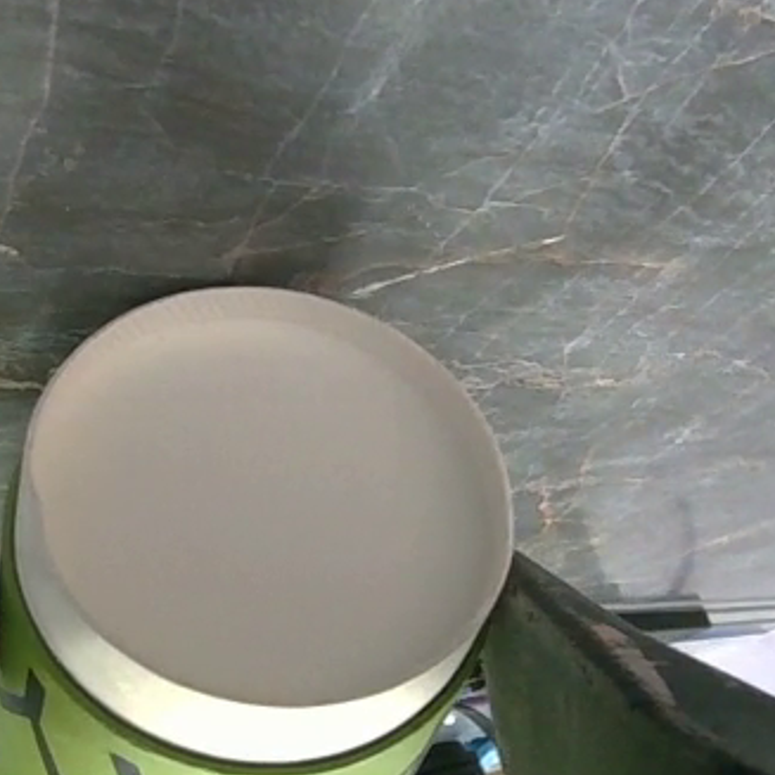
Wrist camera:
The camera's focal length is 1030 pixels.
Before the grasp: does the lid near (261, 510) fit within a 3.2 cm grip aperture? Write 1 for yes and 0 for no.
0
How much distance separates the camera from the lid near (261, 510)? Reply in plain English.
Somewhere near 11.7 cm.
